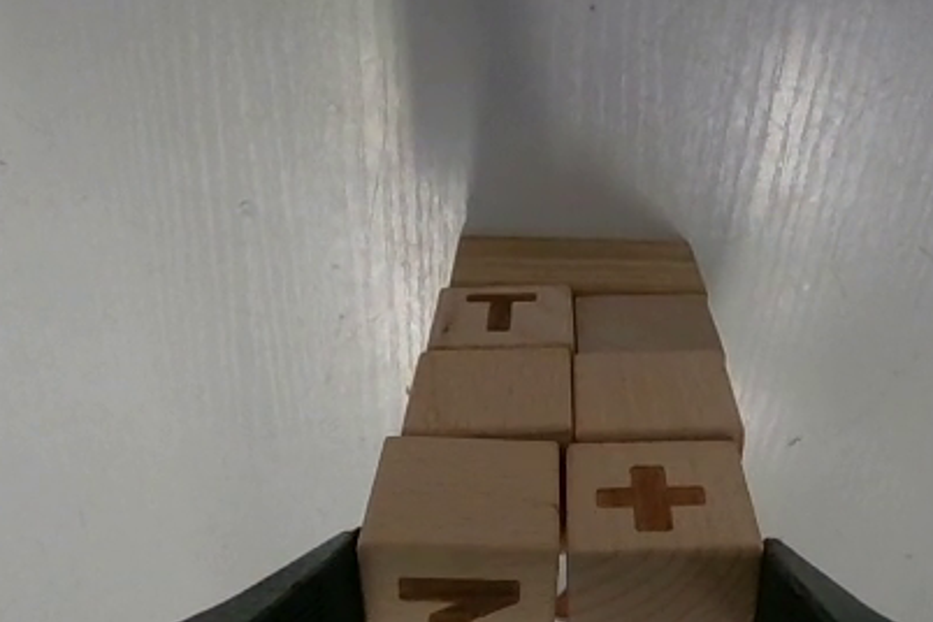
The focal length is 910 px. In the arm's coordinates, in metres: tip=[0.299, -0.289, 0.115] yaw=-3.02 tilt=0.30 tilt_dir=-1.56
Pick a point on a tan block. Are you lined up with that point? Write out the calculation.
Tan block: at (660, 518)
Going straight down, the gripper lands at: (556, 550)
Offset right in the image ≈ 0.016 m
Offset up in the image ≈ 0.010 m
Image right, in the arm's axes = (cos(yaw), sin(yaw)) = (cos(-3.02), sin(-3.02)) = (-0.993, -0.121)
Image up, in the arm's axes = (-sin(yaw), cos(yaw)) = (0.121, -0.993)
Move = offset right × image right + offset up × image up = 0.016 × (-0.993, -0.121) + 0.010 × (0.121, -0.993) = (-0.015, -0.012) m
Goal = tip + move = (0.299, -0.289) + (-0.015, -0.012) = (0.284, -0.301) m
Distance to move = √((-0.015)² + (-0.012)²) = 0.019 m
Lined up (within 0.02 m)? 0.019 < 0.02, so yes
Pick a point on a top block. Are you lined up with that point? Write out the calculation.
Top block: at (495, 314)
Going straight down, the gripper lands at: (556, 550)
Offset right in the image ≈ -0.013 m
Offset up in the image ≈ 0.014 m
Image right, in the arm's axes = (cos(yaw), sin(yaw)) = (cos(-3.02), sin(-3.02)) = (-0.993, -0.121)
Image up, in the arm's axes = (-sin(yaw), cos(yaw)) = (0.121, -0.993)
Move = offset right × image right + offset up × image up = -0.013 × (-0.993, -0.121) + 0.014 × (0.121, -0.993) = (0.015, -0.012) m
Goal = tip + move = (0.299, -0.289) + (0.015, -0.012) = (0.314, -0.301) m
Distance to move = √(0.015² + (-0.012)²) = 0.019 m
Lined up (within 0.02 m)? 0.019 < 0.02, so yes
